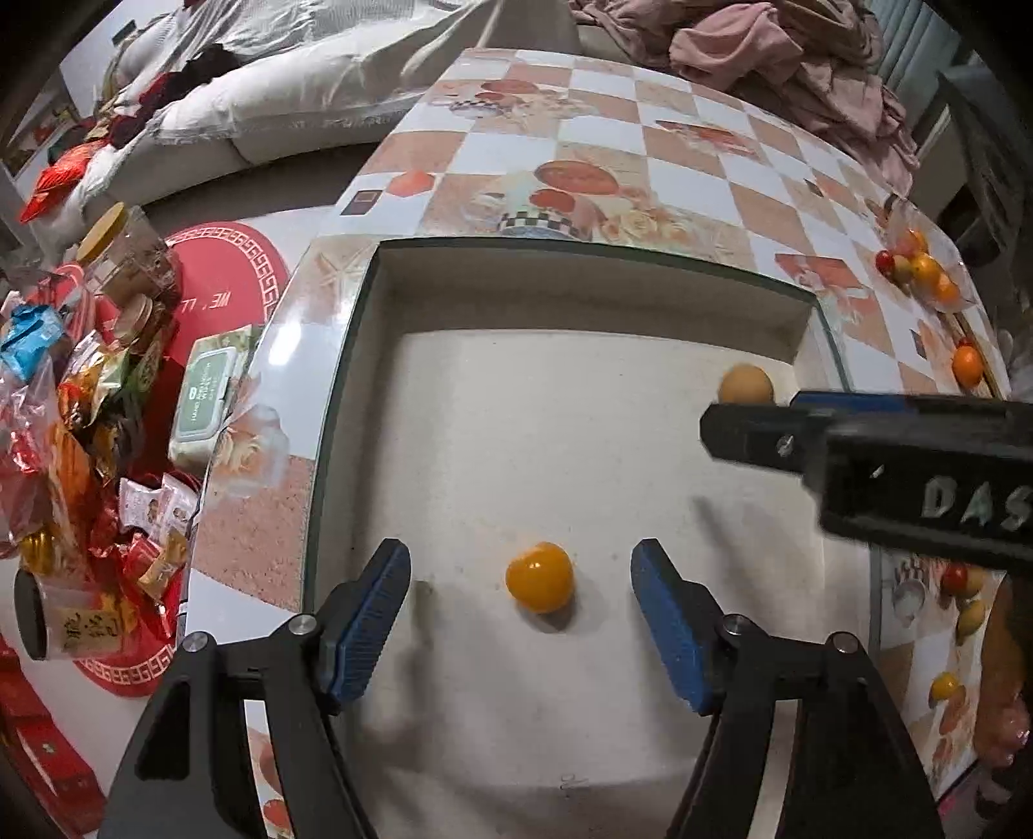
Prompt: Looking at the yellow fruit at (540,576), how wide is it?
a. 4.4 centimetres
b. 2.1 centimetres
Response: b. 2.1 centimetres

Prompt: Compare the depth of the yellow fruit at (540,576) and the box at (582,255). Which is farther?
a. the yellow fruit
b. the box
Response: b. the box

